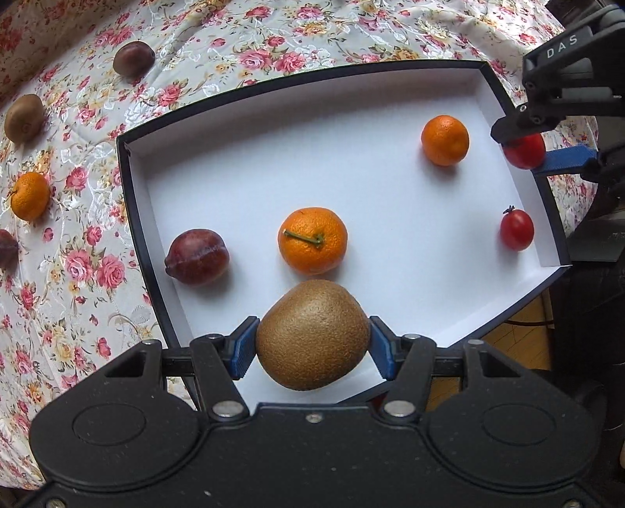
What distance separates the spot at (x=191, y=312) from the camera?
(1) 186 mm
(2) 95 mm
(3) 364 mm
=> 1
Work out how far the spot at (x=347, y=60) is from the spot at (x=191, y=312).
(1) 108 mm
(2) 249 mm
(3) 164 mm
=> 2
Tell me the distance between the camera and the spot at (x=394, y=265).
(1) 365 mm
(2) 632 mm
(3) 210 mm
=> 3
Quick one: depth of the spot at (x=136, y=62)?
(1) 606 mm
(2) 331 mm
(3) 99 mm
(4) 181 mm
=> 4
